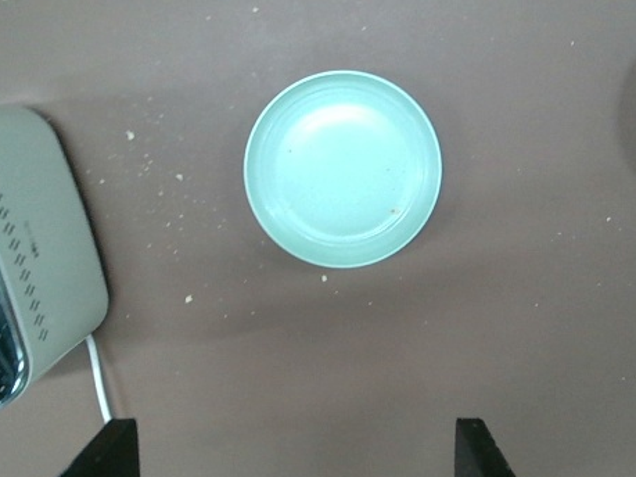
1. alignment move for the blue plate @ 342,151, in millimeters? Tell me briefly.
Jog 20mm right and 104mm up.
2. Suppose you drive the end effector forward by 650mm. Would you still come up short of the blue plate @ 342,151?
nope
